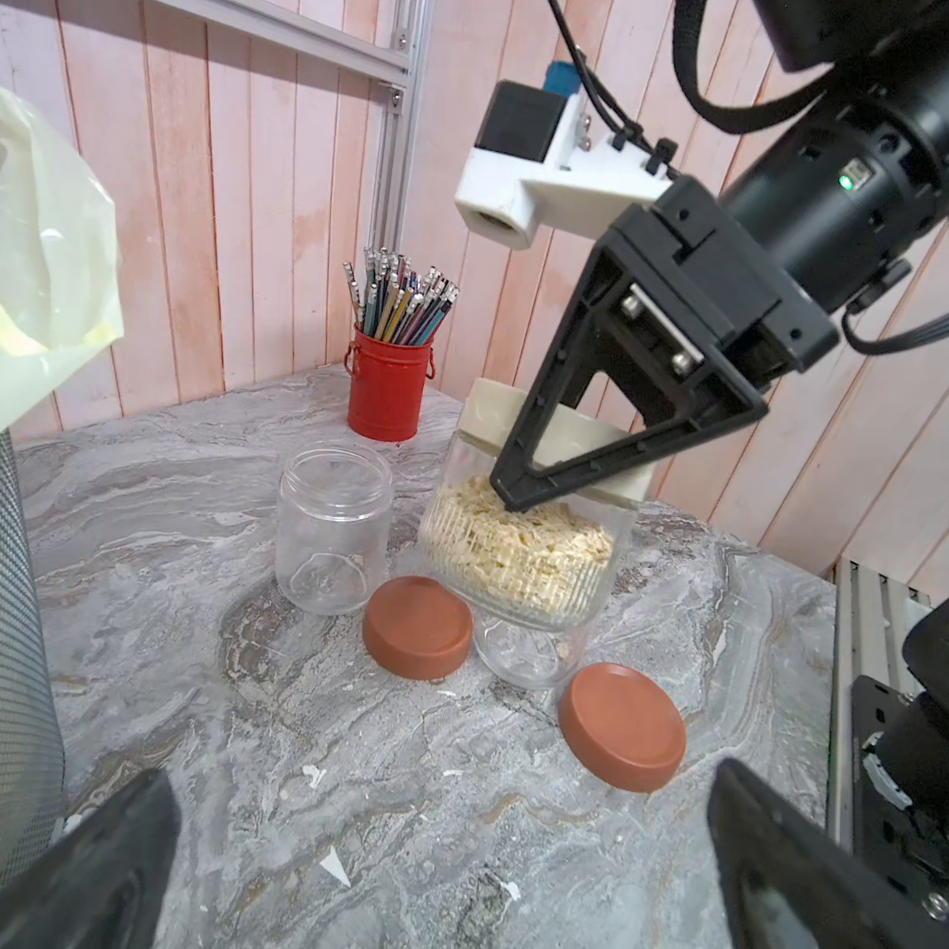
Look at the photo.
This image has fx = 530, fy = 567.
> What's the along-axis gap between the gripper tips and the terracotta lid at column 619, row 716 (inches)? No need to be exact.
7 inches
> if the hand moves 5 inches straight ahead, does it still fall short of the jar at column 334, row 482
Yes
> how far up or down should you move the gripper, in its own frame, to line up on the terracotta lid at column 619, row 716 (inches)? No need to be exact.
Down by 8 inches
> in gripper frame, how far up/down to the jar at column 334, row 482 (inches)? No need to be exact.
Down by 3 inches
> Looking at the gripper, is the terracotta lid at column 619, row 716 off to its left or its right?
Right
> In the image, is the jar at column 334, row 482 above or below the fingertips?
Above
